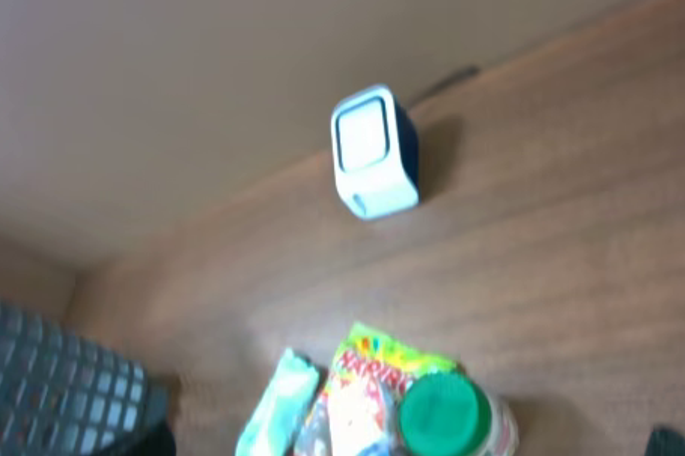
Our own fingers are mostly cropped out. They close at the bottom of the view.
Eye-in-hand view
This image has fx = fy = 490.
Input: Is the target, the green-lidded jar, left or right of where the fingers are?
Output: The answer is right.
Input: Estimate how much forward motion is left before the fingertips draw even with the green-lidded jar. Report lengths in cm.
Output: 19.0 cm along the approach axis.
